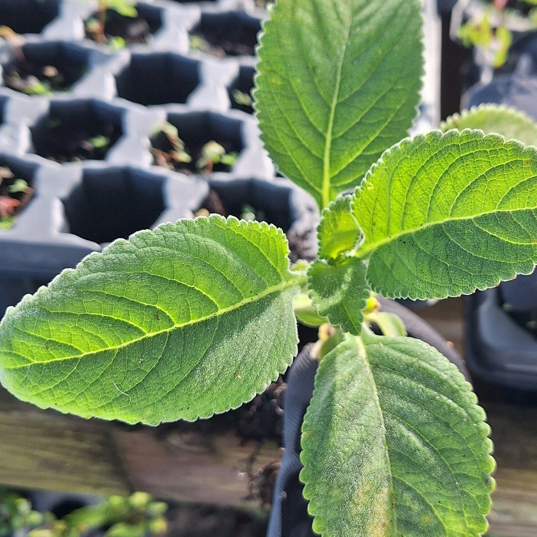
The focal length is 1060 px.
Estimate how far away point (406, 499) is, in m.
0.314
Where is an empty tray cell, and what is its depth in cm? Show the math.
Pixel: (114, 203)
Edge pixels: (65, 218), (163, 188)
Apparent size = sqrt((163 - 65)**2 + (218 - 188)**2) = 102 px
Real size ~ 5.0 cm
Distance from the camera = focal length * real size / apparent size = 1060 * 5.0 / 102 = 52.0 cm
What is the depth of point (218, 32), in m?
0.601
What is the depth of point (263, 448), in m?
0.442
